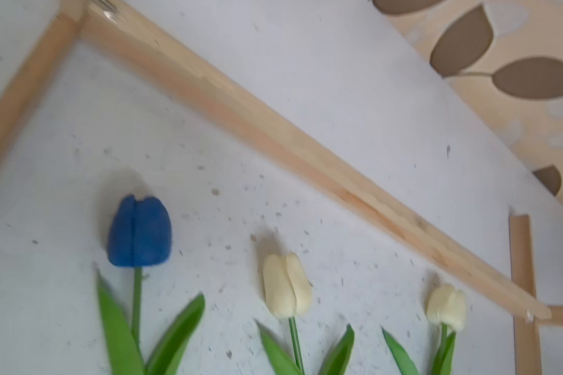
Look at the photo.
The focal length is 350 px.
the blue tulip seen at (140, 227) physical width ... 3.4 centimetres
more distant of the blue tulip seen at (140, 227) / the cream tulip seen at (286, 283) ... The cream tulip
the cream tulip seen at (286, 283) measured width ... 3.4 centimetres
